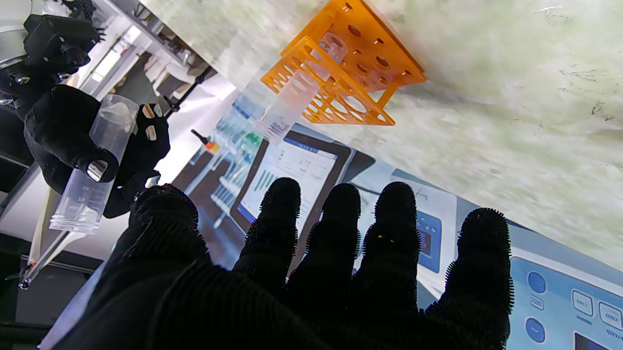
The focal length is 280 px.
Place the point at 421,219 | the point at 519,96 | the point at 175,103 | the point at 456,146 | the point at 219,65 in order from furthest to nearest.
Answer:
the point at 175,103 > the point at 219,65 > the point at 421,219 > the point at 456,146 > the point at 519,96

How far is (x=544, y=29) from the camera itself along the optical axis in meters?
0.14

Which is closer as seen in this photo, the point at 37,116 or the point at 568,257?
the point at 37,116

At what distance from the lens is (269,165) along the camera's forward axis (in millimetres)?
902

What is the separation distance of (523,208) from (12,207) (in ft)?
13.84

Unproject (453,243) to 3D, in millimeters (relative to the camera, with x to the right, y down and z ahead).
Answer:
(270, 130, 532)

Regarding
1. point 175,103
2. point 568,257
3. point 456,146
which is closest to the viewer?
point 456,146

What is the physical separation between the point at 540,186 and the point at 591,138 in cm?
10.7

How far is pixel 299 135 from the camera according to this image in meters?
0.90

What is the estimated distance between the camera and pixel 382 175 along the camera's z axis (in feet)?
2.21

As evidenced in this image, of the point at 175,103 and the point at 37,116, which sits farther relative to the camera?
the point at 175,103

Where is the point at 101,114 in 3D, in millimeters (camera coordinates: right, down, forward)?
(-181, -52, 235)

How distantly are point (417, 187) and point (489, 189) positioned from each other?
0.26 m

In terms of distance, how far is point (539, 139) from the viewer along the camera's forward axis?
0.719 ft

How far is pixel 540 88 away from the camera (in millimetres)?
178

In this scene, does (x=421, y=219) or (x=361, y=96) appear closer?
(x=361, y=96)

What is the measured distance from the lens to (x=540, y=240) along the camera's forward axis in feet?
1.53

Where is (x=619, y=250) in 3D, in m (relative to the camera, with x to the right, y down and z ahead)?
(0.318, 0.079, 0.286)

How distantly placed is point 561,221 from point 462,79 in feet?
0.74

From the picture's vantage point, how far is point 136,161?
0.26 meters

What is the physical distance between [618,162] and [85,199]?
38.3 cm

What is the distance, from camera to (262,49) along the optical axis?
44.3 cm

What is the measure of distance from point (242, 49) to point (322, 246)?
49.8 cm
